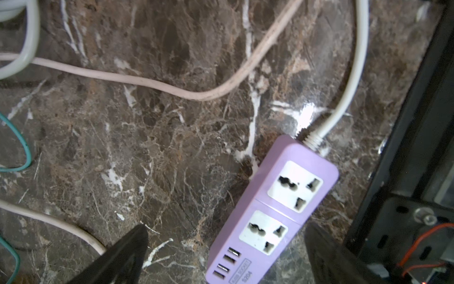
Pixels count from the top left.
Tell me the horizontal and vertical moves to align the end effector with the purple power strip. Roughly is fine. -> 1 cm right, then 8 cm down
